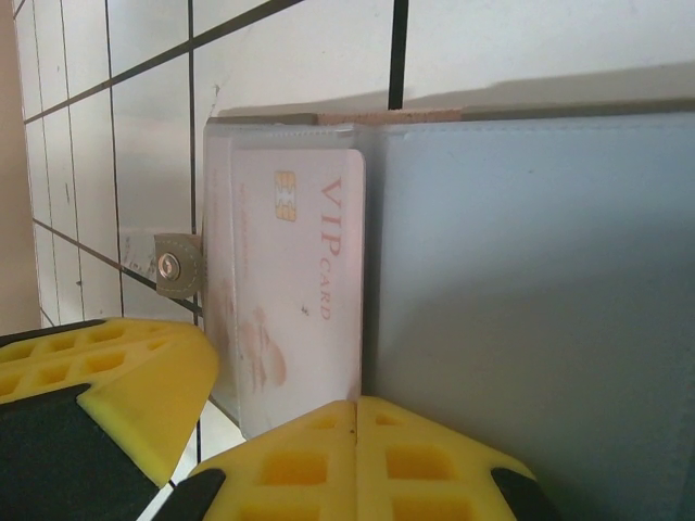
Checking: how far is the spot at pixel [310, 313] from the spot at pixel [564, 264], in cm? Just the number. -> 5.6
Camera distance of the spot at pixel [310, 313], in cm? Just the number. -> 9.8
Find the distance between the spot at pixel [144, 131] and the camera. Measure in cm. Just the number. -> 19.6
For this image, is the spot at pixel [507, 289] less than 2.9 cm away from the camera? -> no
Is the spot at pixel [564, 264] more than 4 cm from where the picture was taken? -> yes
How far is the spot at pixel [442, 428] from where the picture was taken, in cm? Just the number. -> 7.5
